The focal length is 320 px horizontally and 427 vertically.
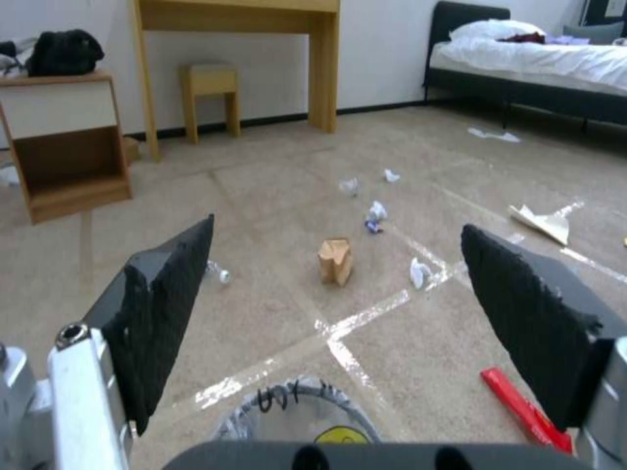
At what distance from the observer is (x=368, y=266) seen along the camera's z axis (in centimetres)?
115.8

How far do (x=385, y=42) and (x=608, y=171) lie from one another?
1964 mm

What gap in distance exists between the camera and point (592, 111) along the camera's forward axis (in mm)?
2368

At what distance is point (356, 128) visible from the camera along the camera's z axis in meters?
2.733

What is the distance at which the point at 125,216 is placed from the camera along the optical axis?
139.3 cm

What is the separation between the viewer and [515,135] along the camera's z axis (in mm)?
2702

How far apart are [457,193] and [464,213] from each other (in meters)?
0.205

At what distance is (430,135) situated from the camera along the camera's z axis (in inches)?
103.20

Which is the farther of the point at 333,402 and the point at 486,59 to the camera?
the point at 486,59

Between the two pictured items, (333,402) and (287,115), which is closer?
(333,402)

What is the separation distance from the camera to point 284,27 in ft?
8.105

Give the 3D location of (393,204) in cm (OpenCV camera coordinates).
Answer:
(39.2, -10.3, 157.1)

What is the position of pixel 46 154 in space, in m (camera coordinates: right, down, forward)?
(-1.220, -0.267, 1.434)

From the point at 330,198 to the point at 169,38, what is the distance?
150.9 cm

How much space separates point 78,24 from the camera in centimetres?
188.6

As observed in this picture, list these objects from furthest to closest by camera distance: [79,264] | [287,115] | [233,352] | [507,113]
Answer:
[507,113] → [287,115] → [79,264] → [233,352]

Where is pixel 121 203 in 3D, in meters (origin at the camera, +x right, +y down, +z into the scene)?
(-0.909, -0.103, 1.494)

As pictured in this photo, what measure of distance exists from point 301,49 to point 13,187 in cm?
206.6

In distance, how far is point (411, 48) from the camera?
10.907ft

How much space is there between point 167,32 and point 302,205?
1478 mm

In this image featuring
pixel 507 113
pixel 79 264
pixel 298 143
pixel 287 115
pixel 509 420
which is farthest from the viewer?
pixel 507 113

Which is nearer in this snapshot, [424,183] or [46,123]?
[46,123]

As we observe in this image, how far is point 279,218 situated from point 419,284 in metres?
0.649
